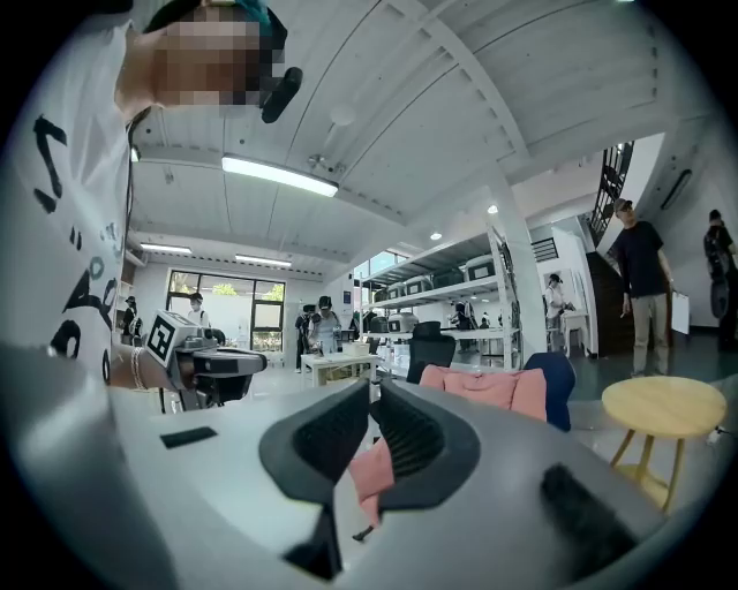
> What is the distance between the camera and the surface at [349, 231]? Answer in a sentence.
The range from the camera to the surface at [349, 231] is 3.20 m.
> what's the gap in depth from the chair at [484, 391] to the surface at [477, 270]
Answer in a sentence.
How much farther the surface at [477, 270] is than the chair at [484, 391] from the camera: 0.73 m.
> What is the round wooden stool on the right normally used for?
Sitting on
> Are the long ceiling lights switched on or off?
Switched on
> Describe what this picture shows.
A wide-angle view from a gripper shows a bright white workshop with several people, storage shelves, tables and seats, with a person in a white shirt close by on the left.
